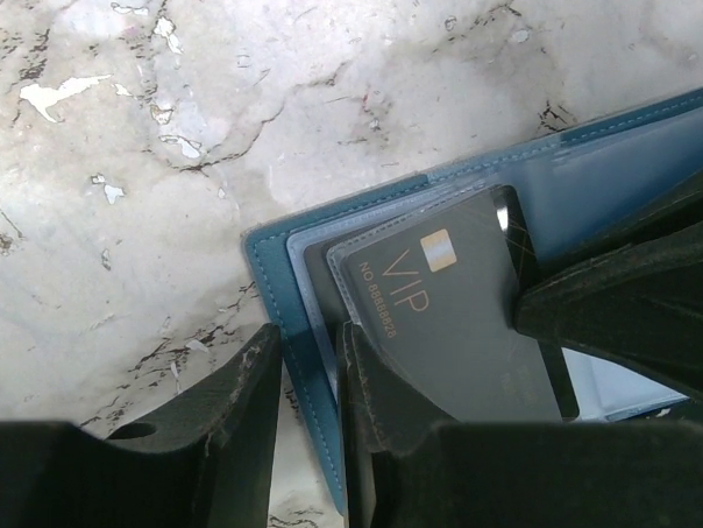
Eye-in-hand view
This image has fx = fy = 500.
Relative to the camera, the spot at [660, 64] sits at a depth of 17 cm.
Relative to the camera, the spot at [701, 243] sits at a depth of 11 cm.
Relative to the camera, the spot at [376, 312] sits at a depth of 15 cm.
